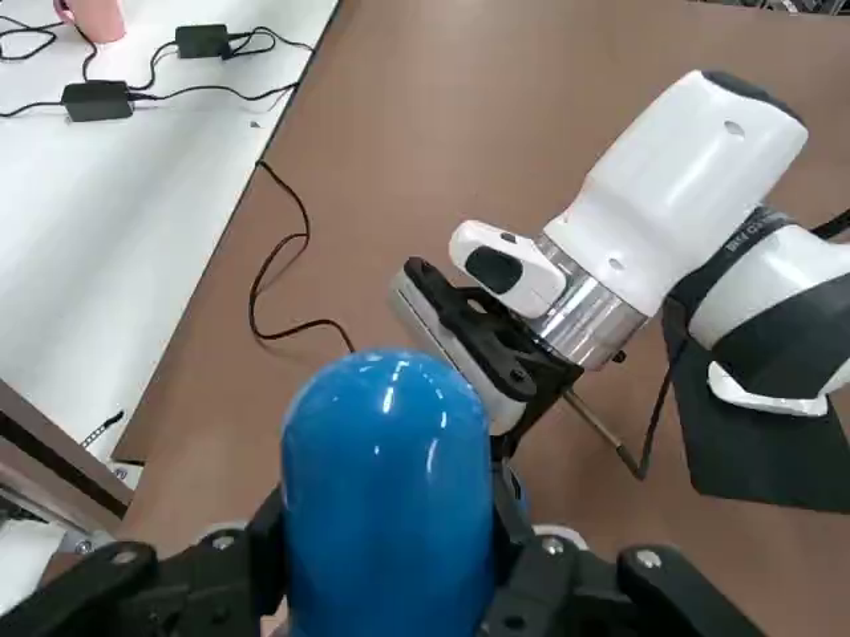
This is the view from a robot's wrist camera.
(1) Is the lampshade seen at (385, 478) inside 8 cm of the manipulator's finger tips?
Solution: yep
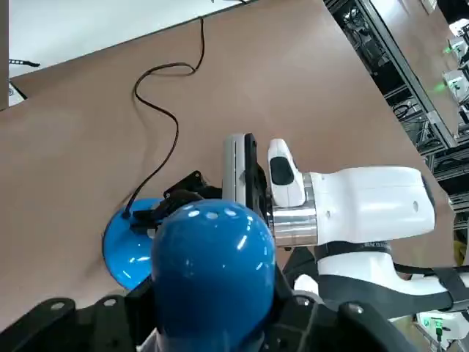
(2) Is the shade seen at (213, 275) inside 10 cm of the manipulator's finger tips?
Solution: yep
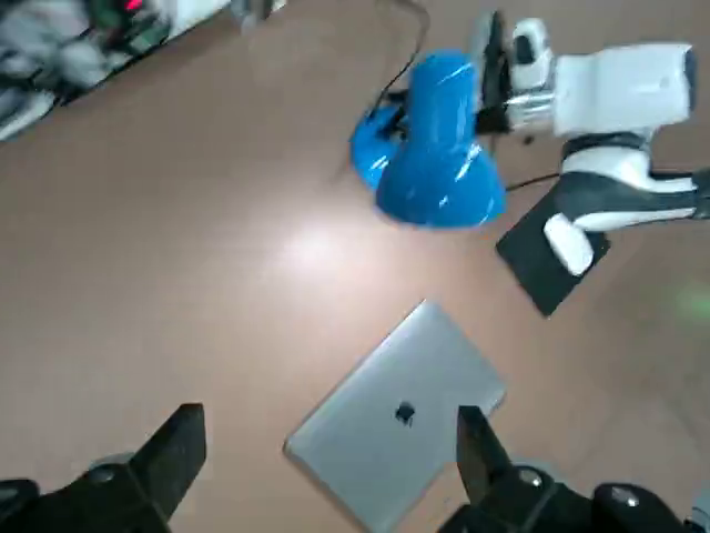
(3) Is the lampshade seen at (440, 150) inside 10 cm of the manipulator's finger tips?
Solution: nope
